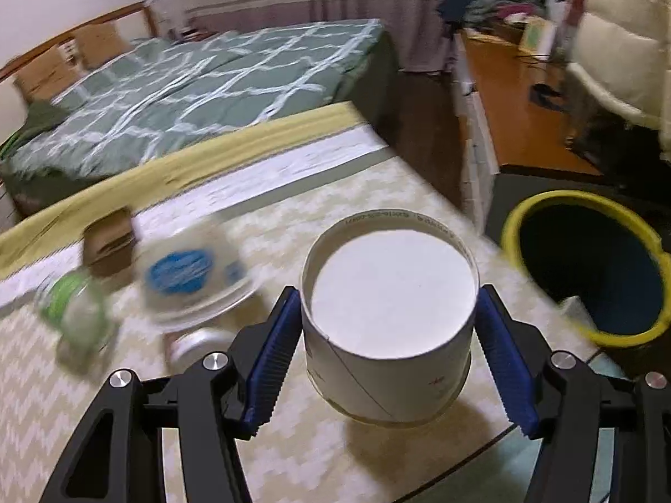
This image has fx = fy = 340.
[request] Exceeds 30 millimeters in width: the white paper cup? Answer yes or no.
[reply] yes
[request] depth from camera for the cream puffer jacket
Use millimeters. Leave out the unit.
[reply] 322
